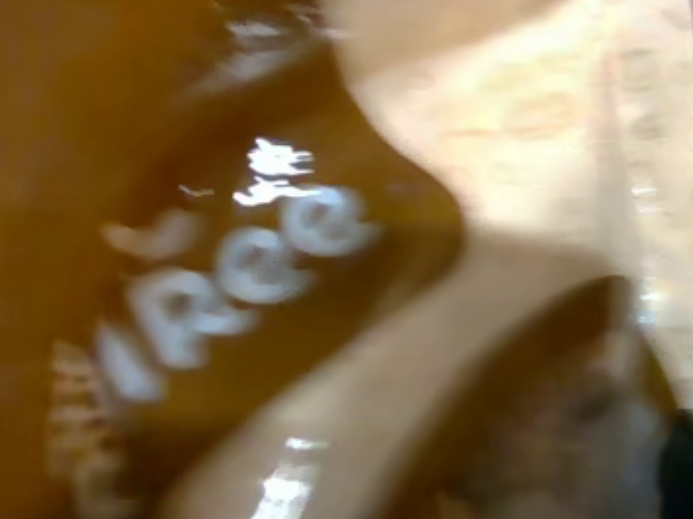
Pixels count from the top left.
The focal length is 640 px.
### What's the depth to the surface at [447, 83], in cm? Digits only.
8.2

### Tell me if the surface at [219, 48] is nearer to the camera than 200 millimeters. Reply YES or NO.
YES

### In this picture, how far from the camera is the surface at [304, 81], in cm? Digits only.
8.6

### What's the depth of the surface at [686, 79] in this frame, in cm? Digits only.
7.7

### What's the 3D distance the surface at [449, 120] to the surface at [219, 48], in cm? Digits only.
3.2

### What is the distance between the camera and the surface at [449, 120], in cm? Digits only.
8.4

